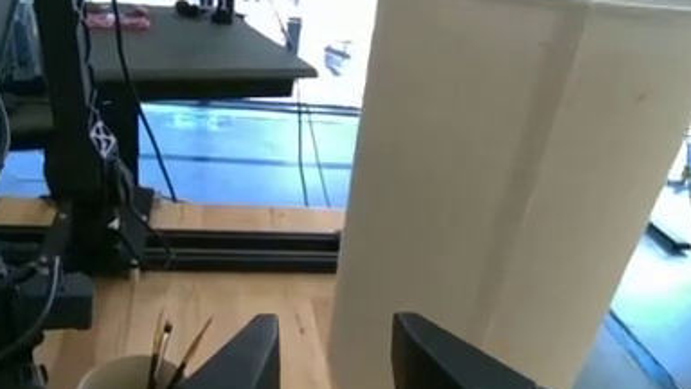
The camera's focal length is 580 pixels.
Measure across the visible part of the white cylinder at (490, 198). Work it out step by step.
True size ≈ 13.8 cm
Edges: (353, 178), (646, 221)
Apparent size = sqrt((646 - 353)^2 + (221 - 178)^2) = 296 px
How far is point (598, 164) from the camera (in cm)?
23.1
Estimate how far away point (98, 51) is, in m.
1.061
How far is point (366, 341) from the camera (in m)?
0.325
